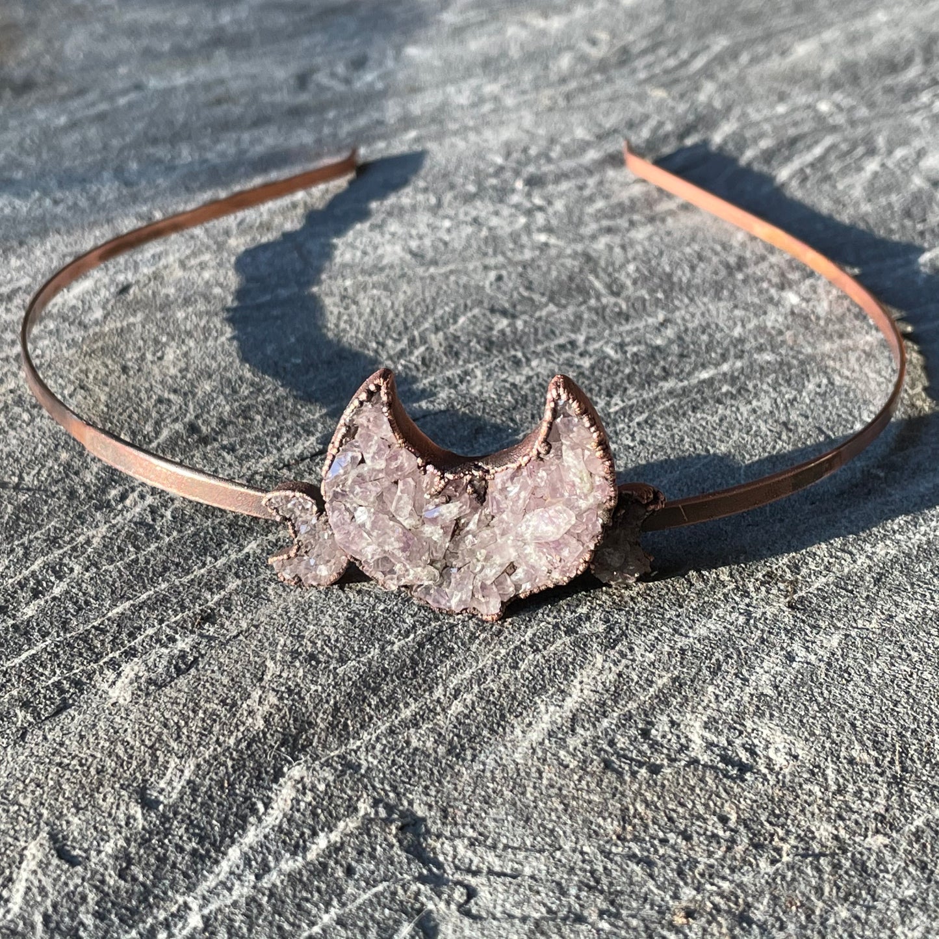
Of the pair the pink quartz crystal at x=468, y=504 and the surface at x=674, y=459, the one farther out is the surface at x=674, y=459.
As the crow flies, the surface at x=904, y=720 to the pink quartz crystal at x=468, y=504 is 67 mm.
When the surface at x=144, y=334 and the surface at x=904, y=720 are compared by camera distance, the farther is the surface at x=144, y=334.
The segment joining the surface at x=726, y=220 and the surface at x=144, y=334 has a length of 125 mm.
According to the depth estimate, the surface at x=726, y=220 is 363 mm from the camera.
